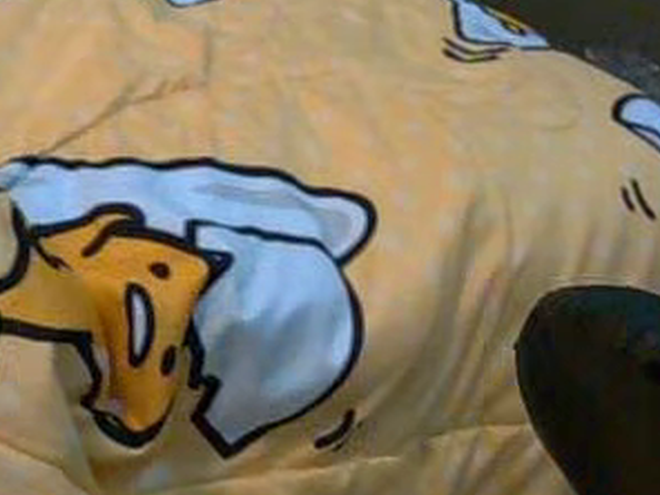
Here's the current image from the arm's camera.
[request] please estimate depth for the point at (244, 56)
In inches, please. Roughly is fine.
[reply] around 20 in
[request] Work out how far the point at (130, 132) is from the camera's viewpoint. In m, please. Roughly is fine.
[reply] around 0.42 m
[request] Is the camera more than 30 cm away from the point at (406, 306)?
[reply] yes
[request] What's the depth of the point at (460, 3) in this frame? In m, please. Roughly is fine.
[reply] around 0.67 m
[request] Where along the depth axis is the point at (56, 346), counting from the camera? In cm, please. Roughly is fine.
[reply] around 30 cm
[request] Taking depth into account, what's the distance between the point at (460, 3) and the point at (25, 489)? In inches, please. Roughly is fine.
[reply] around 20 in
